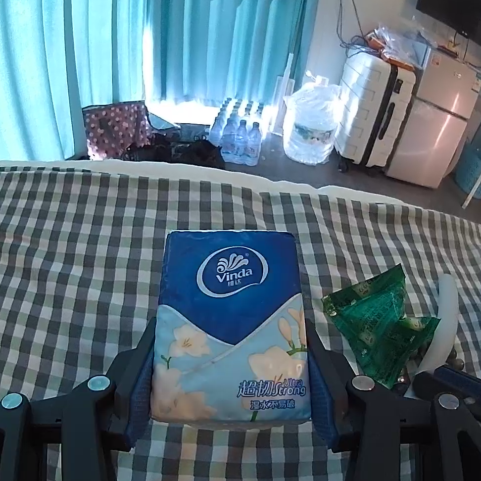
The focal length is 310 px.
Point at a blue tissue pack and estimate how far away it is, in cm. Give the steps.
Position in the image: (231, 336)
Endpoints: (156, 329), (305, 329)
Apparent size = 305 − 156 = 149 px
Physical size ≈ 4.9 cm
Distance from the camera = focal length × physical size ÷ apparent size = 310 × 4.9 ÷ 149 = 10.2 cm
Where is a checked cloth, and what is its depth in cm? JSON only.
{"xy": [0, 280], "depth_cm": 19.9}
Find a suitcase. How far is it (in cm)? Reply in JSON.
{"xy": [377, 88], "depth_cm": 116.9}
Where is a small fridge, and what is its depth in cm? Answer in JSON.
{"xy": [434, 128], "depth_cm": 126.2}
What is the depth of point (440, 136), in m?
1.286
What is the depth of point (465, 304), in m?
0.226
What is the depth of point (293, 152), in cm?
151.8
